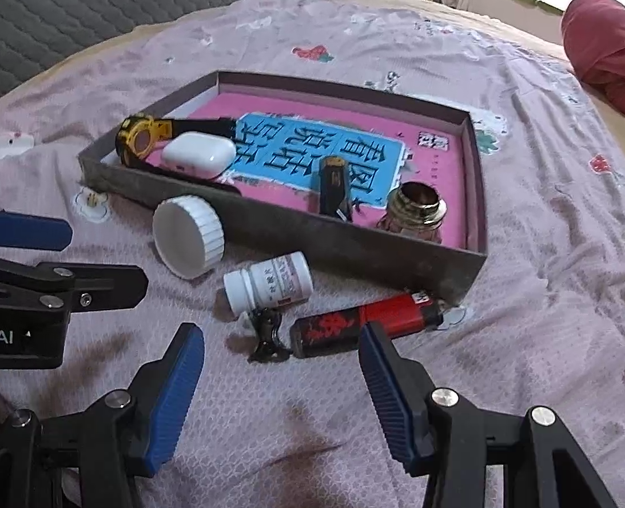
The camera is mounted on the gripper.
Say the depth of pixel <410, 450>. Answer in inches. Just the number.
2.7
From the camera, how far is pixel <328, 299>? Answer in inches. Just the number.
7.9
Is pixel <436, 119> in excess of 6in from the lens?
yes
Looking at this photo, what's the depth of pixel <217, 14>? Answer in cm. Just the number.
70.1
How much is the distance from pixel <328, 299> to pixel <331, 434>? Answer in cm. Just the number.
7.9
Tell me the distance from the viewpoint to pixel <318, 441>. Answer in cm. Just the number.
13.6
